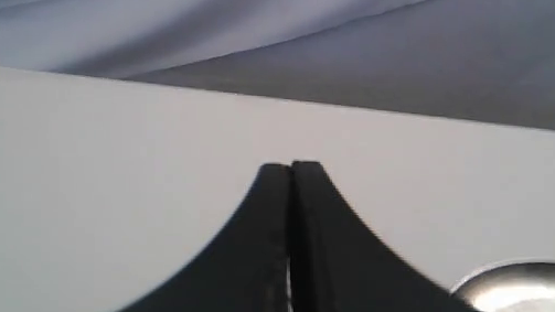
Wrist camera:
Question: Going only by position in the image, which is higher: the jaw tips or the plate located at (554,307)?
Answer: The jaw tips.

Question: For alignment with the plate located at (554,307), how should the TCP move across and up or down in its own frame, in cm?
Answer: Right by 19.9 cm and down by 23.1 cm.

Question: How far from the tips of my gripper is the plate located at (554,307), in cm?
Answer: 37.8 cm.

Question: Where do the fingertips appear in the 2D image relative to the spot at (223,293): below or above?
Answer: Above.

